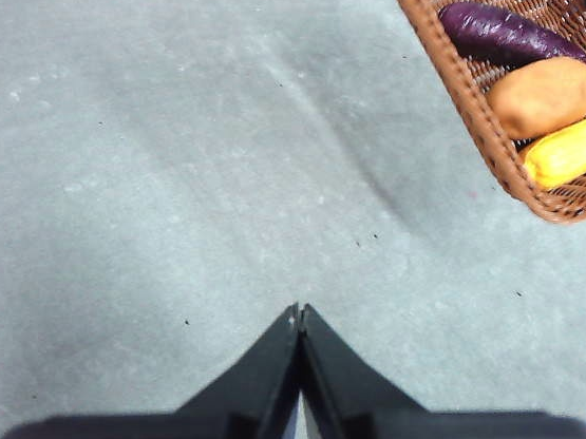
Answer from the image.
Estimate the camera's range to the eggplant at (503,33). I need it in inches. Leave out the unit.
14.5
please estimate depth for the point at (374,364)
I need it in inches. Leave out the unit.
16.4
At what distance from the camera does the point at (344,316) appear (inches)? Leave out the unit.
17.2
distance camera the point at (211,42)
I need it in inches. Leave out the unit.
24.8
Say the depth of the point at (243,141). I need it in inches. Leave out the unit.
21.1
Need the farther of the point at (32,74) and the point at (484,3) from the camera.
point at (32,74)
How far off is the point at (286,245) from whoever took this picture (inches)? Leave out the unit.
18.4
